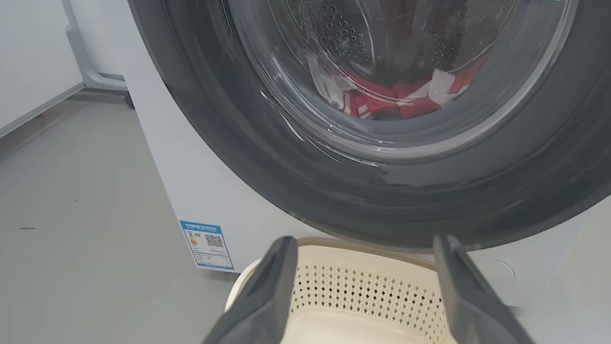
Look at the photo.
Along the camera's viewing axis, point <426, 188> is 34.2 cm out.
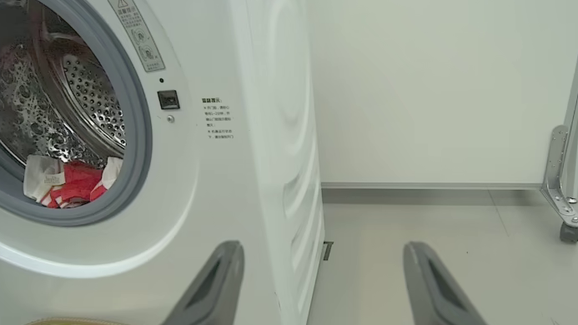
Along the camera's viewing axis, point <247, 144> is 43.2 cm out.
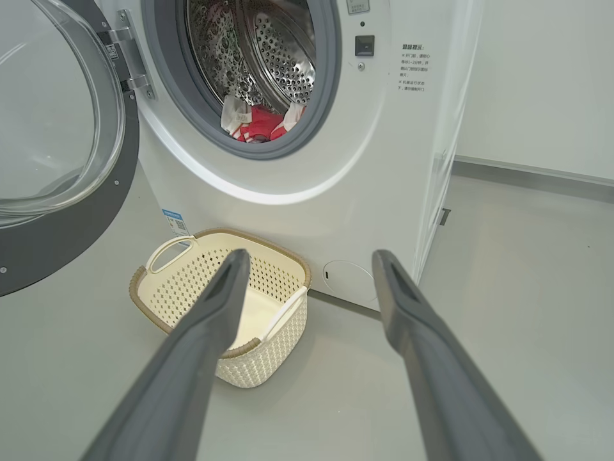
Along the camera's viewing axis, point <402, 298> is 8.4 cm out.
